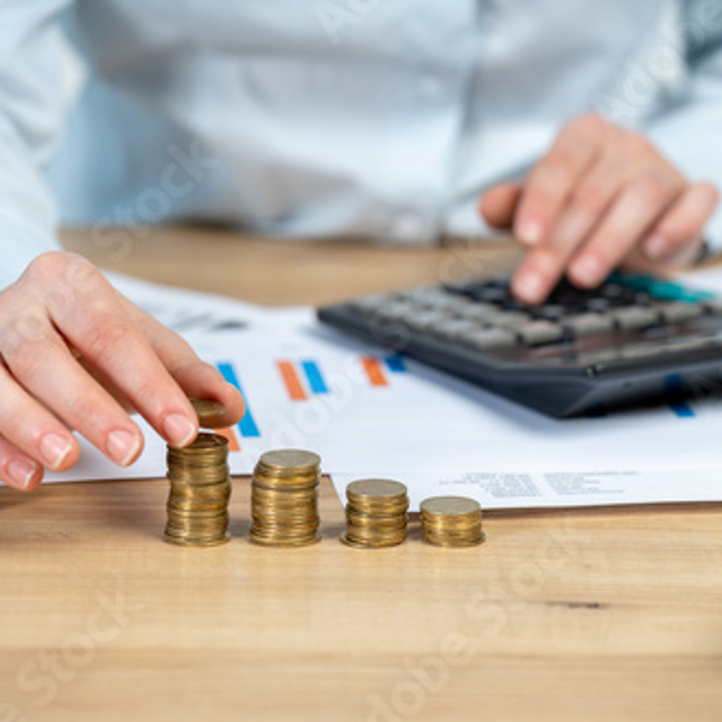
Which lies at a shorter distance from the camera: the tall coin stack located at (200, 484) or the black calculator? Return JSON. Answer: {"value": "tall coin stack"}
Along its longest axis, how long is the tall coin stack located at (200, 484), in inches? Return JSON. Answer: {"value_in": 1.6}
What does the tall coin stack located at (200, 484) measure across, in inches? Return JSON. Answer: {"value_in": 0.7}
